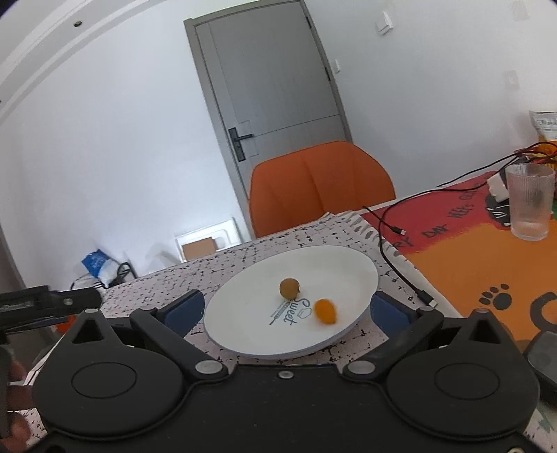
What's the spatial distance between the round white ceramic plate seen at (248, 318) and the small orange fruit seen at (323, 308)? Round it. It's about 10 cm.
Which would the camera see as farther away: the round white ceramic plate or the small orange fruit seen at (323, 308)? That's the round white ceramic plate.
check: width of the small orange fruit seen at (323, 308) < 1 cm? no
